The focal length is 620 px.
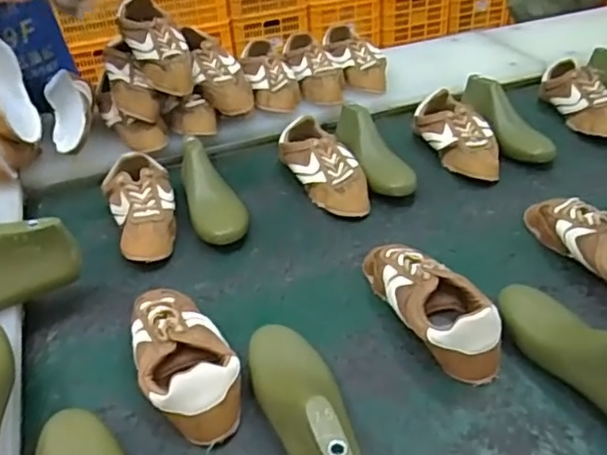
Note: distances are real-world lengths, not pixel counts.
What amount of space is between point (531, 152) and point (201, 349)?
25.76 inches

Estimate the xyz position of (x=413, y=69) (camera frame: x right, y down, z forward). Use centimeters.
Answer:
(22.4, -32.1, 126.4)

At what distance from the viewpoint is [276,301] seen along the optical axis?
2.546 feet

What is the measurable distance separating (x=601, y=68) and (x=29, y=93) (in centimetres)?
104.2

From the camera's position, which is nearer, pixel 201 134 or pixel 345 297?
pixel 345 297

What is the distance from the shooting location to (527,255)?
830mm

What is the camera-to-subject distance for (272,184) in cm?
101.4

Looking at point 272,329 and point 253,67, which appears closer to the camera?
point 272,329

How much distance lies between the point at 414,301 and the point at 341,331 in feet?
0.311

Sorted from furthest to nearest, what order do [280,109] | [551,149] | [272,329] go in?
[280,109], [551,149], [272,329]

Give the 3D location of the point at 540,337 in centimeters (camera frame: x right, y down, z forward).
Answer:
(25.1, 11.6, 65.6)

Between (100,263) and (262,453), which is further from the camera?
(100,263)

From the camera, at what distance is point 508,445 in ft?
1.937

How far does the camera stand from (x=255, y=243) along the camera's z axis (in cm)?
89.5

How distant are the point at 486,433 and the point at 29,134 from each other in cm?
81.0

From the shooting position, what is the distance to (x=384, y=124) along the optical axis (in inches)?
47.62

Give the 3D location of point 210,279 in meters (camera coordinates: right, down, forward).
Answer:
(-0.124, 0.070, 0.834)

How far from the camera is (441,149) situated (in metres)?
1.039

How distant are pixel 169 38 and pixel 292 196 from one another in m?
0.371

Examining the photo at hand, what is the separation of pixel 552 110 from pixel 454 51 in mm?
265

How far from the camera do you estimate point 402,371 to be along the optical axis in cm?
67.3

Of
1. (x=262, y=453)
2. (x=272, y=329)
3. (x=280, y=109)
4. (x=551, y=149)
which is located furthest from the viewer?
(x=280, y=109)

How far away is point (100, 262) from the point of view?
0.866 meters
